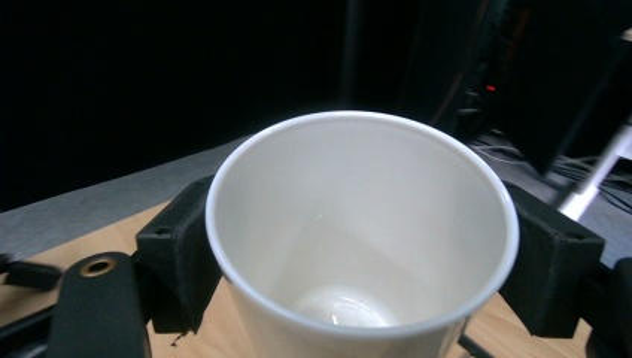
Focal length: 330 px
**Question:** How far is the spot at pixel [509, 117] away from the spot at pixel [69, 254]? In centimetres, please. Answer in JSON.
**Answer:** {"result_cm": 201.1}

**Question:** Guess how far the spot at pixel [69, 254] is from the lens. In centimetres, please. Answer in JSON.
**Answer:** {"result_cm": 35.2}

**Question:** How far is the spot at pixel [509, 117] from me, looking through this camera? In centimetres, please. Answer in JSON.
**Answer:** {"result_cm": 178.7}

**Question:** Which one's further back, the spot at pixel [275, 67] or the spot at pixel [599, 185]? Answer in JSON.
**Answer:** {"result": "spot at pixel [599, 185]"}

